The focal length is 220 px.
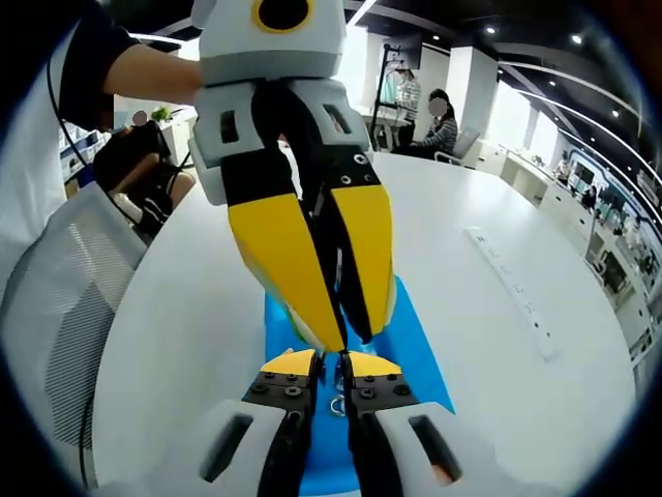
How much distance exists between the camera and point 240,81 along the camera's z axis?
7.8 cm

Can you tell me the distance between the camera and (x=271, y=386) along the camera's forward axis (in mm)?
71

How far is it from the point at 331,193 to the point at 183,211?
15.69 inches

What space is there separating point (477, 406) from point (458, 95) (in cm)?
428.2

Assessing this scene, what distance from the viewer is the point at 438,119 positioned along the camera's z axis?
5.447 ft

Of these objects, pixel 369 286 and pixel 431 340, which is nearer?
pixel 369 286

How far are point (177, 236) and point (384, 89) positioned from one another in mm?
1858

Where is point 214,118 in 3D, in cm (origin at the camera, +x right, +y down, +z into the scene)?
(-4.9, -5.6, 6.9)

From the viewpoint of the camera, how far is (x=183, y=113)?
2.566 m

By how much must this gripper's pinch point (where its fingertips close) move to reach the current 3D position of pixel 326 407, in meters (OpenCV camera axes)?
(-0.009, 0.065, 0.022)

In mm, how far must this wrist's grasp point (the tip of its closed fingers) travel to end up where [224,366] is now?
119

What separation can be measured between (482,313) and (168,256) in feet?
1.464

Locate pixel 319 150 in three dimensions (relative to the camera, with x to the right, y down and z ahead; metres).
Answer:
(-0.005, -0.039, 0.077)

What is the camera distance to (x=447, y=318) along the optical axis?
0.737 feet

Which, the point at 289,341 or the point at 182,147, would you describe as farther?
the point at 182,147

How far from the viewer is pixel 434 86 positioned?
2772mm

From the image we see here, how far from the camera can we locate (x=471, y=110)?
261.3 cm

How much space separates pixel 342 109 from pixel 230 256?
0.241m

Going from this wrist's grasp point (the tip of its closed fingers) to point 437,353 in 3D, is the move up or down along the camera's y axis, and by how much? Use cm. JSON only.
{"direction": "down", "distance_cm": 4.2}

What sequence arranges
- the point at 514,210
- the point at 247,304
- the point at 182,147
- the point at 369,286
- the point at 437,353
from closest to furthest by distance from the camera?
the point at 369,286 → the point at 437,353 → the point at 247,304 → the point at 514,210 → the point at 182,147

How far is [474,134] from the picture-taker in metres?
1.660

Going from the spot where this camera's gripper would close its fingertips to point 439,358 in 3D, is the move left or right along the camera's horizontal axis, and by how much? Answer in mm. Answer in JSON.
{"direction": "right", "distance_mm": 105}

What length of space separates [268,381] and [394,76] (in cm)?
204.5

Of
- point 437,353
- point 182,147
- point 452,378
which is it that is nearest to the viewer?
point 452,378

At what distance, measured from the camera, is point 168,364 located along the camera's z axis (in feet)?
0.490

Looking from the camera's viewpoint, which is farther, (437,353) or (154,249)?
(154,249)

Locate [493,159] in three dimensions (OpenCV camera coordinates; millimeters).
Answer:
(2165, -1258, 2152)
